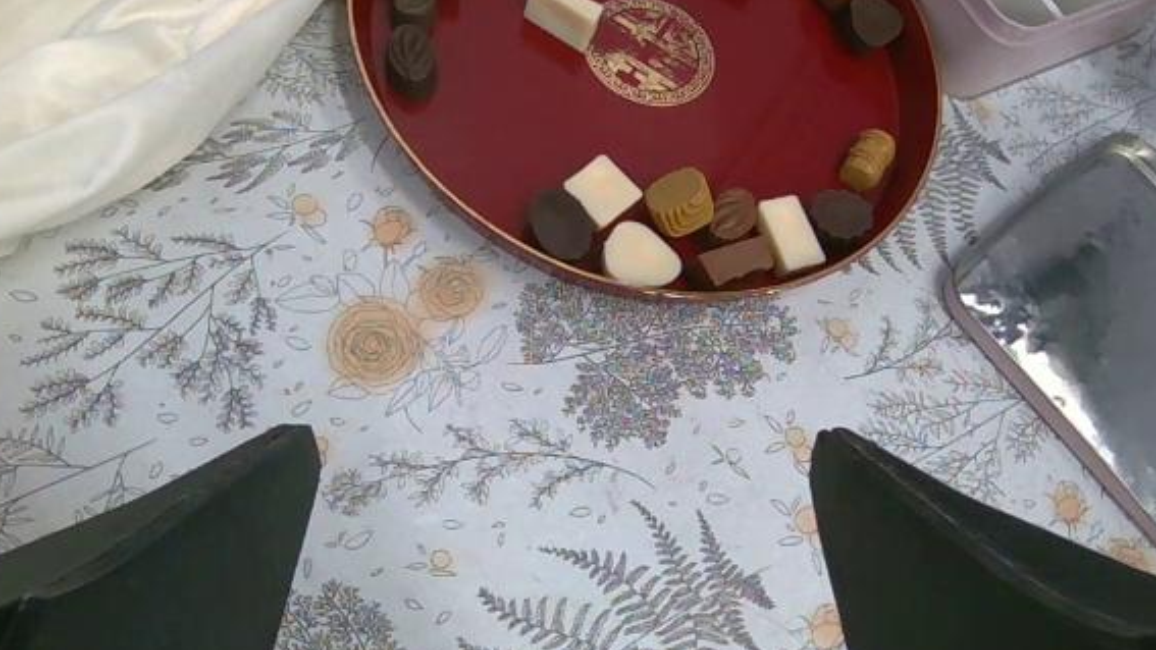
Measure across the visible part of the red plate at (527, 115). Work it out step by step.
Real size ≈ 29.5 cm
Opposite edges: (359, 65), (934, 65)
Size in the image = 934 - 359 = 575 px
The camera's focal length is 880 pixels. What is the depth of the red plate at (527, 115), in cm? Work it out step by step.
Depth = focal length * real size / size in the image = 880 * 29.5 / 575 = 45.1 cm
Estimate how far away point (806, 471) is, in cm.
38.2
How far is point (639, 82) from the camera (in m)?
0.440
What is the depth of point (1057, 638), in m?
0.074
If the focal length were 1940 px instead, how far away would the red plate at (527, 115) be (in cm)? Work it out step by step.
Depth = focal length * real size / size in the image = 1940 * 29.5 / 575 = 99.5 cm
